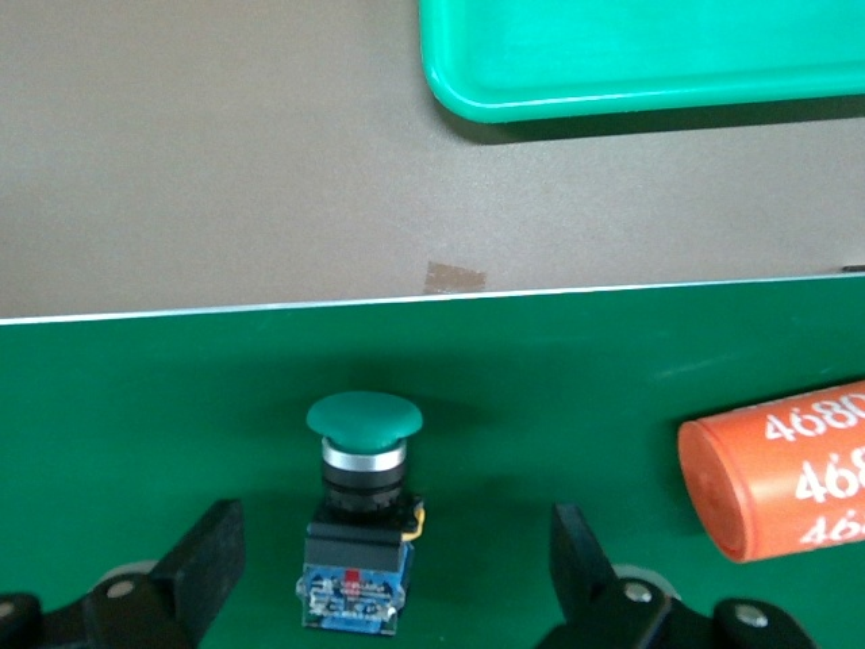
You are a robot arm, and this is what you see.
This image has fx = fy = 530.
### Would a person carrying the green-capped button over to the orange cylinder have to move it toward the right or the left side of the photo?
right

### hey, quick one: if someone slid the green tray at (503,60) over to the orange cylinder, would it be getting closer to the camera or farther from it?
closer

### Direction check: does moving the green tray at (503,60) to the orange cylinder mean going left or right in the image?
right

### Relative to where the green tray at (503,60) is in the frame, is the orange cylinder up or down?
down

